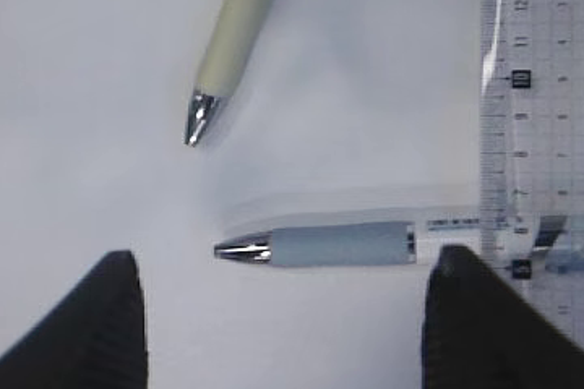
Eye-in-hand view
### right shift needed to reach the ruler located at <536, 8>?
yes

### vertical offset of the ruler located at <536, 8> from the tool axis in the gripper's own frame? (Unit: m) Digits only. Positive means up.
+0.007

